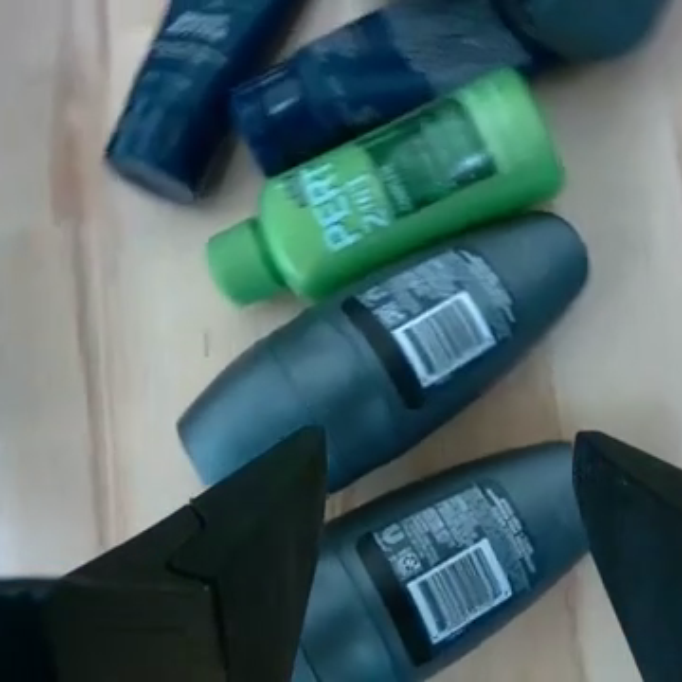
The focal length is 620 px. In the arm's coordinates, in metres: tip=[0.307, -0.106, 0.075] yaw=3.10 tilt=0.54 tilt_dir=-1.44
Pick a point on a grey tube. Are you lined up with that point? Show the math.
Grey tube: pixel (446, 567)
Going straight down, the gripper lands at: (455, 456)
Offset right in the picture ~ -0.002 m
Offset up in the picture ~ -0.025 m
Picture right, in the arm's axes = (cos(yaw), sin(yaw)) = (cos(3.10), sin(3.10)) = (-0.999, 0.042)
Picture up, in the arm's axes = (-sin(yaw), cos(yaw)) = (-0.042, -0.999)
Move = offset right * picture right + offset up * picture up = -0.002 * (-0.999, 0.042) + (-0.025) * (-0.042, -0.999) = (0.003, 0.025) m
New position = tip + move = (0.307, -0.106) + (0.003, 0.025) = (0.310, -0.081) m
Distance to move = sqrt(0.003**2 + 0.025**2) = 0.025 m
Lined up (within 0.02 m)? 0.025 >= 0.02, so no
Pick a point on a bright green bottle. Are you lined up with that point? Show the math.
Bright green bottle: pixel (391, 180)
Going straight down, the gripper lands at: (455, 456)
Offset right in the picture ~ -0.014 m
Offset up in the picture ~ 0.069 m
Picture right, in the arm's axes = (cos(yaw), sin(yaw)) = (cos(3.10), sin(3.10)) = (-0.999, 0.042)
Picture up, in the arm's axes = (-sin(yaw), cos(yaw)) = (-0.042, -0.999)
Move = offset right * picture right + offset up * picture up = -0.014 * (-0.999, 0.042) + 0.069 * (-0.042, -0.999) = (0.011, -0.070) m
New position = tip + move = (0.307, -0.106) + (0.011, -0.070) = (0.318, -0.176) m
Distance to move = sqrt(0.011**2 + (-0.070)**2) = 0.071 m
Lined up (within 0.02 m)? 0.071 >= 0.02, so no
